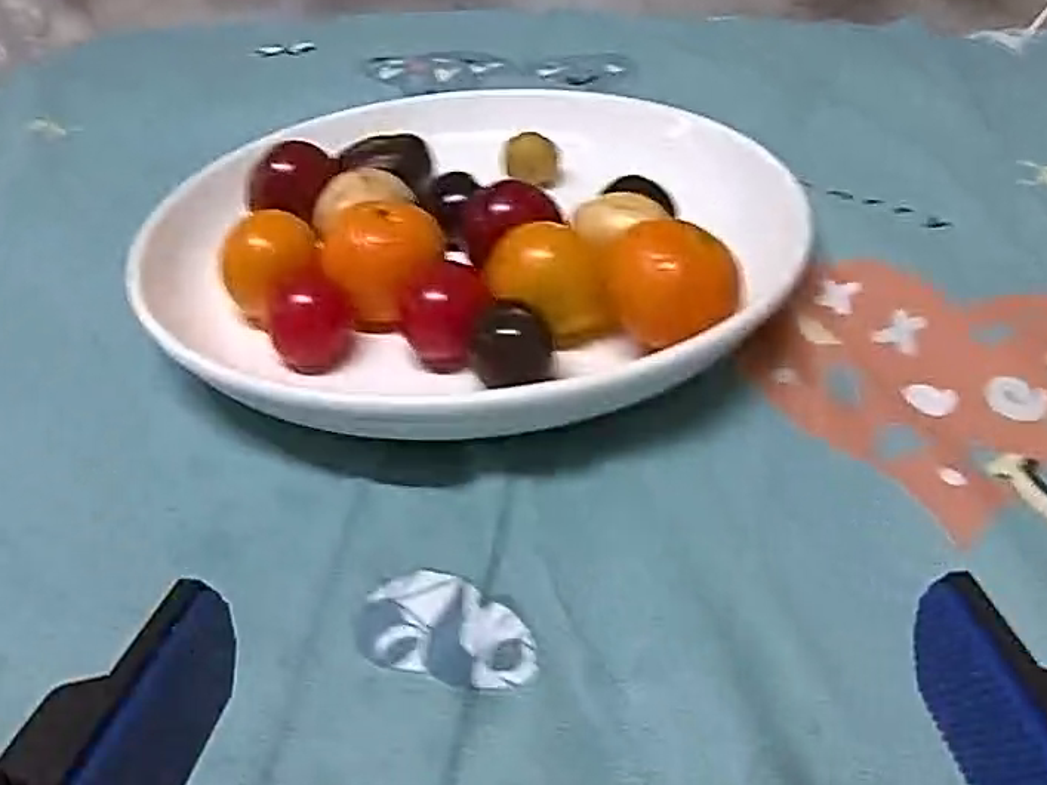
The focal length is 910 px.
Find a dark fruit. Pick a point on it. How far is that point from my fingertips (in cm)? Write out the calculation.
Where the fingertips would meet: at (587, 589), depth: about 12.9 cm
Dark fruit: at (505, 202), depth: about 32.0 cm
Forward = object depth - fingertip depth = 32.0 - 12.9 = 19.1 cm
Right of the fingertips: about -2.8 cm
Down from the fingertips: about -8.5 cm
Distance = sqrt(forward^2 + right^2 + down^2) = sqrt(19.1^2 + (-2.8)^2 + (-8.5)^2) = 21.1 cm
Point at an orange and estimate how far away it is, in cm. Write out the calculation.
Pixel: (670, 276)
Opposite edges: (611, 301), (732, 253)
Size in pixels = sqrt((732 - 611)^2 + (301 - 253)^2) = 130 px
Actual size: about 4.1 cm
Depth = focal length * actual size / size in pixels = 910 * 4.1 / 130 = 28.7 cm
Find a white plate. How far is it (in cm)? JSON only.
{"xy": [720, 175], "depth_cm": 38.0}
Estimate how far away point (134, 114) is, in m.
0.528
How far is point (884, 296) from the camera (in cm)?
32.2
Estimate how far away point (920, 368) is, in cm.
28.8
